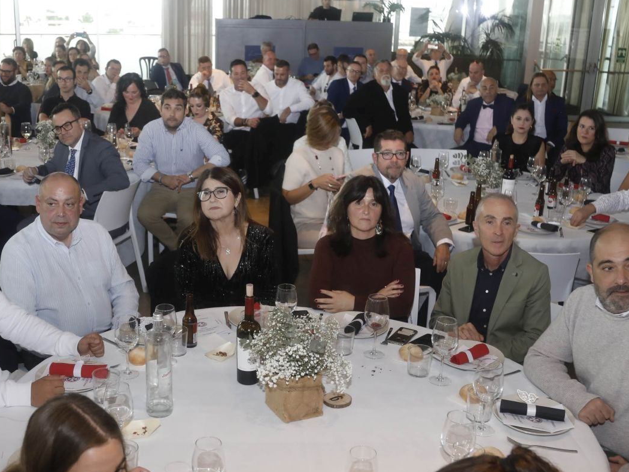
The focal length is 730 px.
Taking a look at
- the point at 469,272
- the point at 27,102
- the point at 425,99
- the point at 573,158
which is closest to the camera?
the point at 469,272

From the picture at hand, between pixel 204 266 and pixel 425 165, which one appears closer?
pixel 204 266

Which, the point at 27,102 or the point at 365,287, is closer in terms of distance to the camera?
the point at 365,287

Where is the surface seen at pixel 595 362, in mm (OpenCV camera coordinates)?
(981, 446, 2658)

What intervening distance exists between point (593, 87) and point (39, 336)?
517 inches

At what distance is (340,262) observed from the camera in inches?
143

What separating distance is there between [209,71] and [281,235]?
761 centimetres

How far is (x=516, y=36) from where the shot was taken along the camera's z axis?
14.1 metres

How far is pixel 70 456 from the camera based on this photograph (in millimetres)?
1478

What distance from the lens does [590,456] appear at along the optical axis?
7.05 feet

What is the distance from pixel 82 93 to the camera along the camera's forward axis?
30.4ft

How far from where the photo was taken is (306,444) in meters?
2.12

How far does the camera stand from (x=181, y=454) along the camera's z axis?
2.04 m

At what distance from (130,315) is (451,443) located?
5.63 ft

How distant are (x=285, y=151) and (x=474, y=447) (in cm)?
674

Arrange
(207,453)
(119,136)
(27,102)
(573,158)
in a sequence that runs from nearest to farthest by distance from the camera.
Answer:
1. (207,453)
2. (573,158)
3. (119,136)
4. (27,102)

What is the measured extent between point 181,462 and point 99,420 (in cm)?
52

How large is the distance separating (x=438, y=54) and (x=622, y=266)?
11537mm

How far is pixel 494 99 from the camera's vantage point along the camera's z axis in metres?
7.69

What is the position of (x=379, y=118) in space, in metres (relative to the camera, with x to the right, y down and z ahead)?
(0.70, -1.30, 8.36)

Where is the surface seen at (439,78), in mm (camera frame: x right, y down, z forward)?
(1878, -2378, 11556)

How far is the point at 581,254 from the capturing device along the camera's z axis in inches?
174

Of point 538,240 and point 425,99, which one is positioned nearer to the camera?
point 538,240
